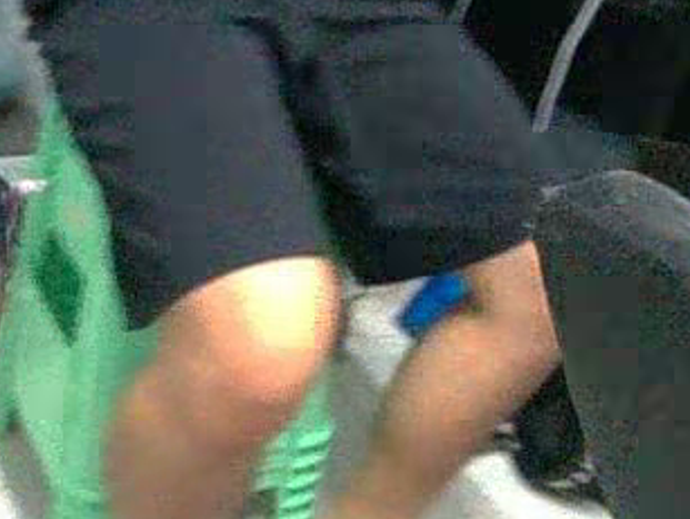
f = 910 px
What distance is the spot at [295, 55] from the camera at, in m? Around 0.762 meters
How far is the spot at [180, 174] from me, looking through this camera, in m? Around 0.639 meters
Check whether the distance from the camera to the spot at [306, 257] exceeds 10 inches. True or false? True
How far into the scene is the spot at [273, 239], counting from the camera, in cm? Around 62.6 centimeters
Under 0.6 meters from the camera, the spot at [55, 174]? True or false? False
